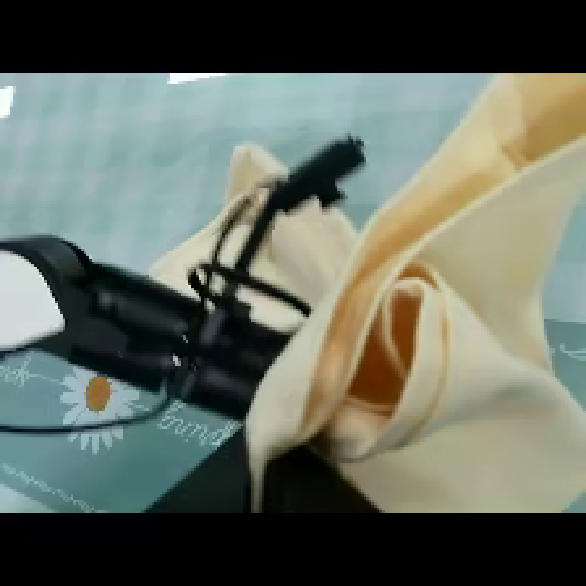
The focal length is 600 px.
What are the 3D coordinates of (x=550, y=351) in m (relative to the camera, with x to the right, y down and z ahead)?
(0.190, 0.017, 0.385)

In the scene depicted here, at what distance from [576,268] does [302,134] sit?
0.852ft

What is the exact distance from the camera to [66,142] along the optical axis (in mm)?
746

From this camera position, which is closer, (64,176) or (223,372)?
(223,372)

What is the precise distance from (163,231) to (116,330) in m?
0.256

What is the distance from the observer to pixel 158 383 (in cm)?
39.0

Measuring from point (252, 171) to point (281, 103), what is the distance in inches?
2.79

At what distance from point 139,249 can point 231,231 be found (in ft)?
0.444

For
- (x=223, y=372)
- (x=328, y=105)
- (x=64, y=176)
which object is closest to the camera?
(x=223, y=372)

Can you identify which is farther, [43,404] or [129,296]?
[43,404]

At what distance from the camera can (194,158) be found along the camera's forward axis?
612 mm

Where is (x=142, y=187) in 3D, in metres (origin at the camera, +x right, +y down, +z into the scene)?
(-0.122, -0.151, 0.653)

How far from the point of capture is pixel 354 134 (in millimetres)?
503

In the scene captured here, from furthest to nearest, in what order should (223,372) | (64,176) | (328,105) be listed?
(64,176), (328,105), (223,372)

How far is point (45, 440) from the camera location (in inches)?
26.18

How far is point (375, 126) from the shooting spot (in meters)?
0.493

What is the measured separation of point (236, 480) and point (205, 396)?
0.778ft

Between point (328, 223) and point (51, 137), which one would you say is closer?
point (328, 223)

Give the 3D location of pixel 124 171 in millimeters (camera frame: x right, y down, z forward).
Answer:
(-146, -173, 672)

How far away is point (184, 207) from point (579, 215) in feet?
1.180

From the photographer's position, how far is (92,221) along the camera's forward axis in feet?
2.274

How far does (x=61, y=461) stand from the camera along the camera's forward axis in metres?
0.644

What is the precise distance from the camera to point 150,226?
2.082 ft
